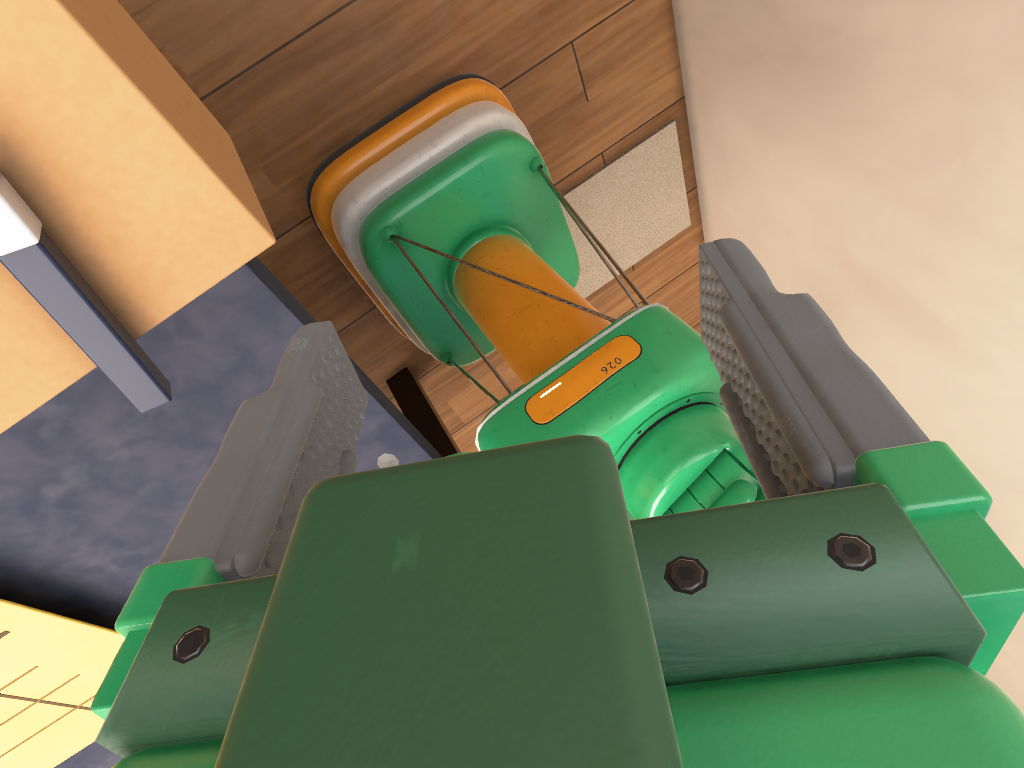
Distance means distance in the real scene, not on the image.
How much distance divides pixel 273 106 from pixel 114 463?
2.578ft

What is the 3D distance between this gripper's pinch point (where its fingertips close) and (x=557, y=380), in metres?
0.560

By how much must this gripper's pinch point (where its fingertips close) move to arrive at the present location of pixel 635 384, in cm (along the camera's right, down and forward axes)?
(13.8, 1.6, 51.2)

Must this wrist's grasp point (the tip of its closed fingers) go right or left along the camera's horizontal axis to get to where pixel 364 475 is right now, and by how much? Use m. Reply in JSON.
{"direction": "left", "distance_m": 0.016}

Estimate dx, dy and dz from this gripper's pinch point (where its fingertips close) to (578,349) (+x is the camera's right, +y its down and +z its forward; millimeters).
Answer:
(81, -28, 573)

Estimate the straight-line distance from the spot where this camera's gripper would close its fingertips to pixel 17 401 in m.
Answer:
0.303

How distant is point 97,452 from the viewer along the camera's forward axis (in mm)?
545

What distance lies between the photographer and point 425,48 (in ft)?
3.746

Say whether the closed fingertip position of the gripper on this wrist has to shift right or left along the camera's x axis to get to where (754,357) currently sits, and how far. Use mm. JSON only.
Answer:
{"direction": "right", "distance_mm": 43}

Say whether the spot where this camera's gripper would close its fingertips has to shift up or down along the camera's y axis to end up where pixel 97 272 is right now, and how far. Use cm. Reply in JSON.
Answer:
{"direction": "up", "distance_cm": 4.0}

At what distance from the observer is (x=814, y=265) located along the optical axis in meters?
1.450

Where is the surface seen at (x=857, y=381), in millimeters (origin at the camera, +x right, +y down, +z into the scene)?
(56, 0, 96)

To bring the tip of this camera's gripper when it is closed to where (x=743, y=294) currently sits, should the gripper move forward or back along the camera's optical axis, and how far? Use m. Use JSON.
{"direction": "back", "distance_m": 0.035}

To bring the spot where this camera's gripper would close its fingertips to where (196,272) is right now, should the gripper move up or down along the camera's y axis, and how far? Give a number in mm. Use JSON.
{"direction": "up", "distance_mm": 44}

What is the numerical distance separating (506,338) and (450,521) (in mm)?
905

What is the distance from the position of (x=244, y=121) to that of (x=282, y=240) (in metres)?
0.242

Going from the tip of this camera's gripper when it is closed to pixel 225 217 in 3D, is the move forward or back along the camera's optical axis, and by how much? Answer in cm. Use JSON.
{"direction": "forward", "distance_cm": 14.4}

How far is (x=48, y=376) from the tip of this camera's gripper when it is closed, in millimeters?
287

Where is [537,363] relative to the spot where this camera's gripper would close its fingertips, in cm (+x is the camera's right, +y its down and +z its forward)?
(3.6, -1.6, 72.6)

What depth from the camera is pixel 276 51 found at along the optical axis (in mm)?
1033
